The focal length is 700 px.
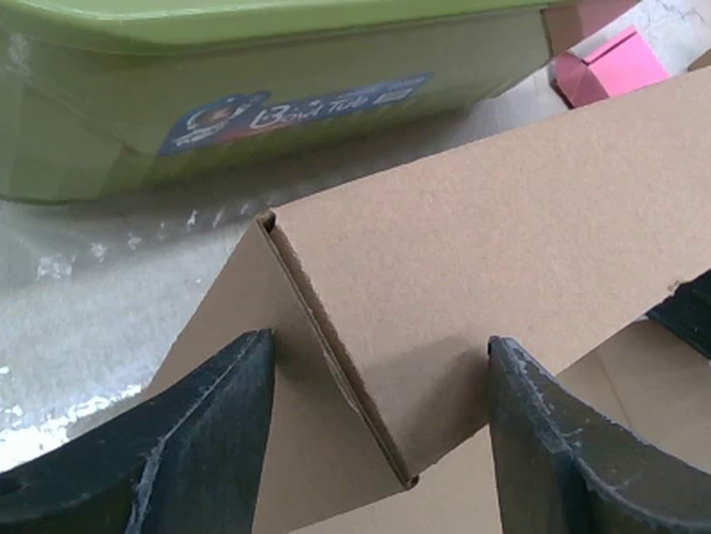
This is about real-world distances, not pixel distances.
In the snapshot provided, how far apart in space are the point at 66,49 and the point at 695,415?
387 mm

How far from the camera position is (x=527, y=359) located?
0.407ft

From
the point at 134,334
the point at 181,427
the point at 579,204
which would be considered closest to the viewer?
the point at 181,427

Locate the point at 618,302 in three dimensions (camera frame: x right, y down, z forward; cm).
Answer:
(6.6, 0.9, 17.0)

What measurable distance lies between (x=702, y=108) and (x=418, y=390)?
15.0cm

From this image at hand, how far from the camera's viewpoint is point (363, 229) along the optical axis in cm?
14.9

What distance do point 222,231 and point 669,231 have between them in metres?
0.207

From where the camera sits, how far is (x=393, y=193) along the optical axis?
0.156 meters

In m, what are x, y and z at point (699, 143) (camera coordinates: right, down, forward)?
(0.109, -0.039, 0.210)

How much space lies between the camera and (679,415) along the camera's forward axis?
16.00 inches

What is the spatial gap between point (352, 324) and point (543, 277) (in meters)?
0.052

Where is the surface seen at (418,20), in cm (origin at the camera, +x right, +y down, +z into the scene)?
(1.9, -7.4, 20.6)

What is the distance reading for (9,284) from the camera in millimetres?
284

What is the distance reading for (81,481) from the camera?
7.8 cm

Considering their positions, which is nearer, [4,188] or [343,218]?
[343,218]

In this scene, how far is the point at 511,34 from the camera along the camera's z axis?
0.285 meters

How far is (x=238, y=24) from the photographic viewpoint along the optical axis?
168 mm

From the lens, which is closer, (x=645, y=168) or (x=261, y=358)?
(x=261, y=358)

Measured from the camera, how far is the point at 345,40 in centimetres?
21.5

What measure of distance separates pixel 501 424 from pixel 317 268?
0.047m

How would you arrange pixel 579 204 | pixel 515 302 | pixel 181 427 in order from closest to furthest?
pixel 181 427, pixel 515 302, pixel 579 204

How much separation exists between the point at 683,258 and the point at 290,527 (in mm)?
128
